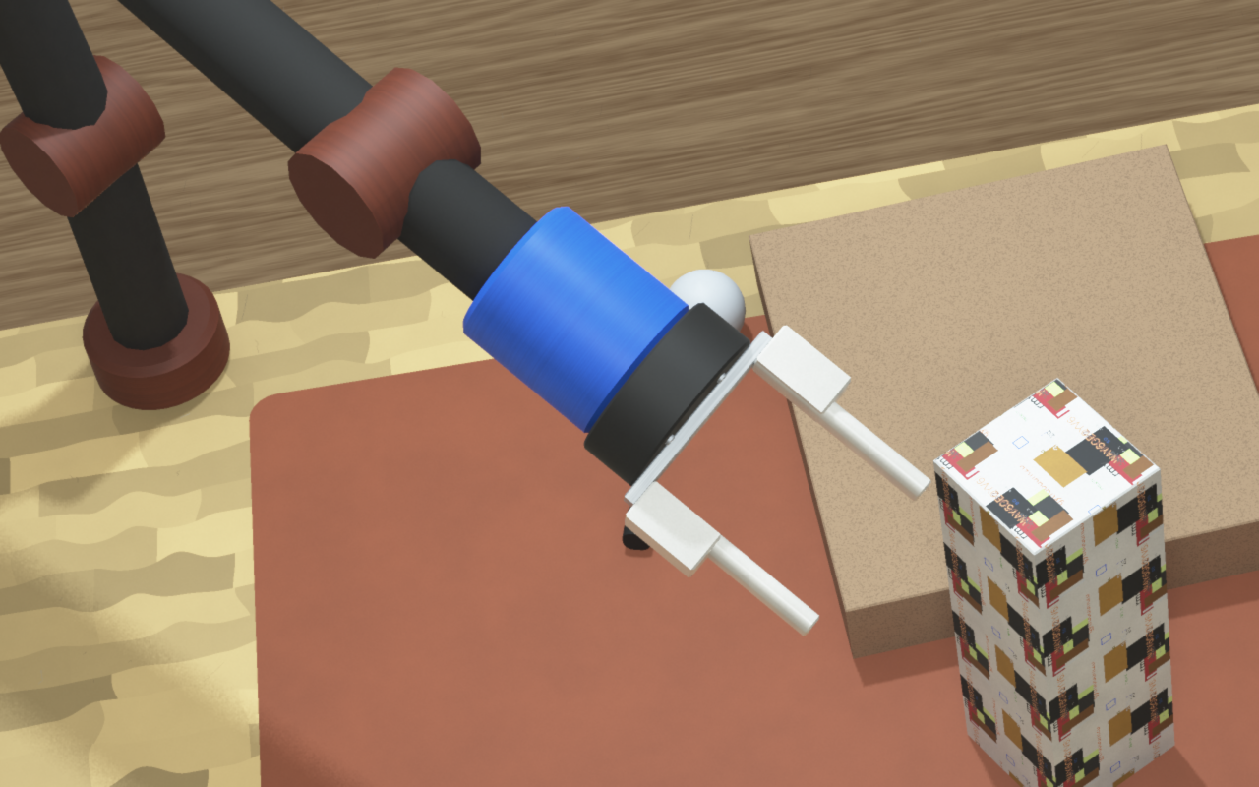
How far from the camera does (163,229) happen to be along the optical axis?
9.643 ft

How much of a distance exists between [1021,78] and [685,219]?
0.938 meters

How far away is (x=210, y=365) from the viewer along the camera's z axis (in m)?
1.987

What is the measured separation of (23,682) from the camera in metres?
1.890

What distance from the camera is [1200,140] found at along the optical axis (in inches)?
79.28

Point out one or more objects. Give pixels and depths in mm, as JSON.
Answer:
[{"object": "box", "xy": [1058, 593], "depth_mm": 1620}]

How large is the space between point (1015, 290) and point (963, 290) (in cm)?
2.7

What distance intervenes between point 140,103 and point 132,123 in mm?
11

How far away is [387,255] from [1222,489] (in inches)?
46.72

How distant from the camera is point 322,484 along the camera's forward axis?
194.4cm

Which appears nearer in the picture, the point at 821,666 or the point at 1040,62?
the point at 821,666

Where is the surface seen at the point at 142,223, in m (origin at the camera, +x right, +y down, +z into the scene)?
(-0.249, -0.087, 1.916)

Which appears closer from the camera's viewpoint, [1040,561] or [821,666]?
[1040,561]

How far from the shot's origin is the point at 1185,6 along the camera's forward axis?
293.9 centimetres

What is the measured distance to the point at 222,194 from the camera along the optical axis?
2.955 m

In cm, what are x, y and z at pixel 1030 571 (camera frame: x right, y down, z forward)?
(17.1, 7.6, 160.3)

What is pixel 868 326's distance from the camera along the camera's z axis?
1.908 m
